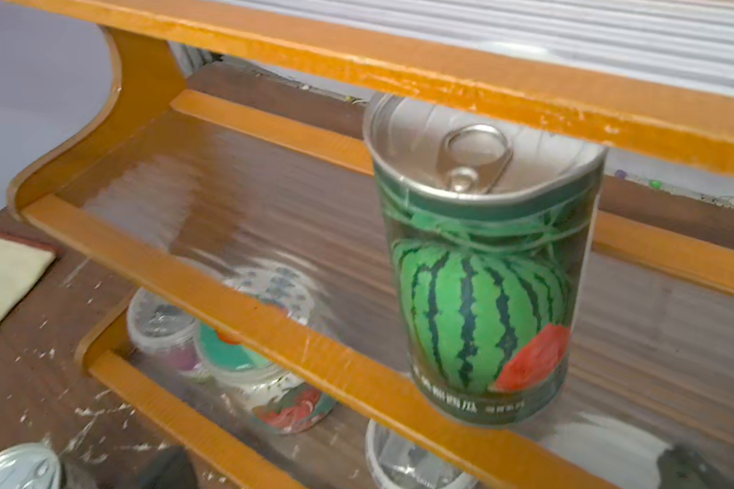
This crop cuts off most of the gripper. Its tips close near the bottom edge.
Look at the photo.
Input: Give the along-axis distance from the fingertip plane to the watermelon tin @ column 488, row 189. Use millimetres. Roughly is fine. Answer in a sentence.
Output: It's 54 mm.
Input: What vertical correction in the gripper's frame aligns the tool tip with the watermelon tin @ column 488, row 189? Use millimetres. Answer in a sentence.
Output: Move the gripper 33 mm up.
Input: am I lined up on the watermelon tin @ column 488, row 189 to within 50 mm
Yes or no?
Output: yes
